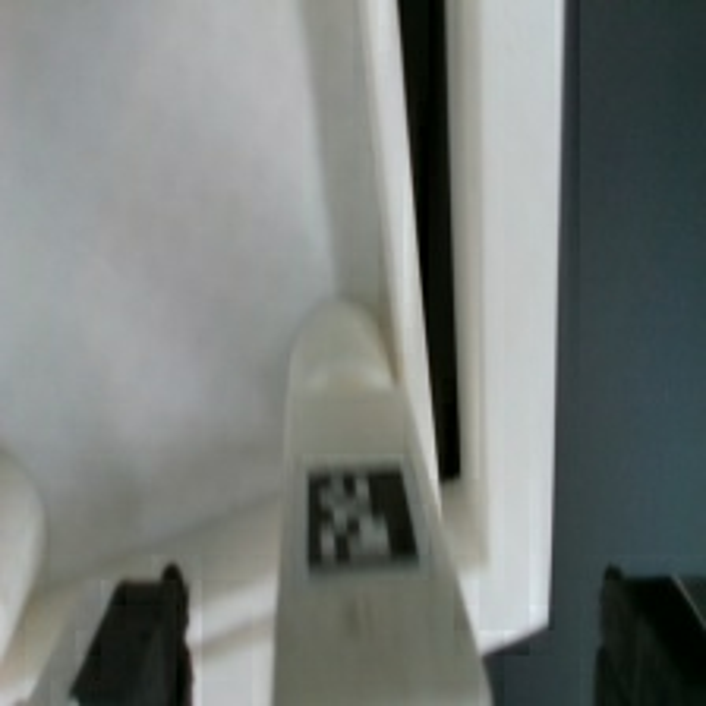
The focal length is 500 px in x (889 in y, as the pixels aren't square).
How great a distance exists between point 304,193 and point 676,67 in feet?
0.39

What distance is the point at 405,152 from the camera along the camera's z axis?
150 mm

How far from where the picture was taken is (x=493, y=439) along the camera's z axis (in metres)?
0.15

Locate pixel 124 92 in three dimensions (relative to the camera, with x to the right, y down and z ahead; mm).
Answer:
(-64, -39, 138)

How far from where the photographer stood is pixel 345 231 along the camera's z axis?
0.16 m

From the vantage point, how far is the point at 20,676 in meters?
0.15

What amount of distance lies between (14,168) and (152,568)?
81 mm

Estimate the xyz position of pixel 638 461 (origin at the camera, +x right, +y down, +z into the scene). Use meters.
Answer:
(0.109, 0.025, 0.195)

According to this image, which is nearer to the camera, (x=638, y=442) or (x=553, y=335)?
(x=553, y=335)

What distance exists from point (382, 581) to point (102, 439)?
10.8cm

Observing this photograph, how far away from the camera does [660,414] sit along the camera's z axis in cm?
19.1

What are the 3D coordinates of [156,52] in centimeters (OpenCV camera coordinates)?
(-5.5, -4.5, 13.6)

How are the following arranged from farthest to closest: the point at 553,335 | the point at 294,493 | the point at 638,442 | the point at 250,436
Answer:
the point at 638,442 > the point at 250,436 > the point at 553,335 > the point at 294,493

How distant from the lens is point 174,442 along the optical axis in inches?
6.53

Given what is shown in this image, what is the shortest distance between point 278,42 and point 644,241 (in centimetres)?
12.8

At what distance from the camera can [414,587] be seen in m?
0.10

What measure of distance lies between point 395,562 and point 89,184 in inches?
4.19

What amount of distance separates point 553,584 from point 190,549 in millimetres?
142

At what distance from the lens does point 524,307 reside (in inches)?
5.50

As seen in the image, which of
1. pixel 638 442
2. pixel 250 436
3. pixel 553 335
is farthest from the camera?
pixel 638 442

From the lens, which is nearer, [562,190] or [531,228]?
[531,228]

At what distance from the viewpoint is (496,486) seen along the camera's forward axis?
154 mm
